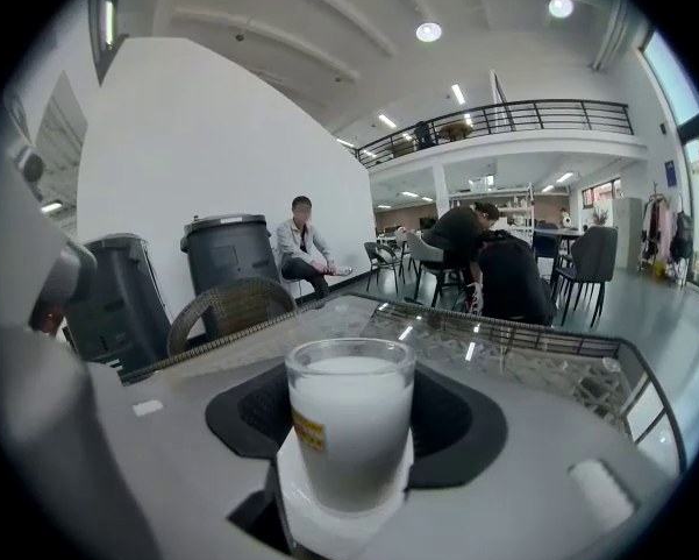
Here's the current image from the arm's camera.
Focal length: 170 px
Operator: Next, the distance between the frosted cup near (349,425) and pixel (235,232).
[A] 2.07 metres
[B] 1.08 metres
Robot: [B]
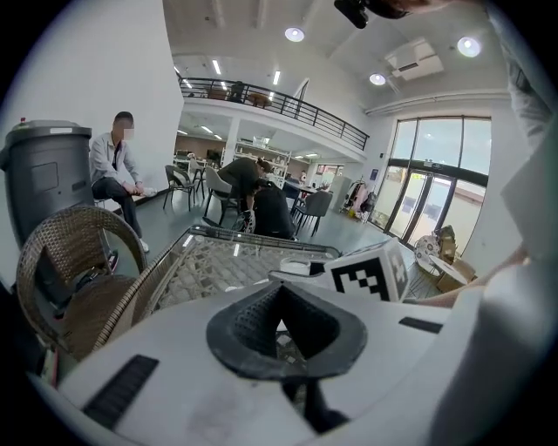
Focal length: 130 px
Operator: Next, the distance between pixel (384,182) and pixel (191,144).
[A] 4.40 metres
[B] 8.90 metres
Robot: [B]
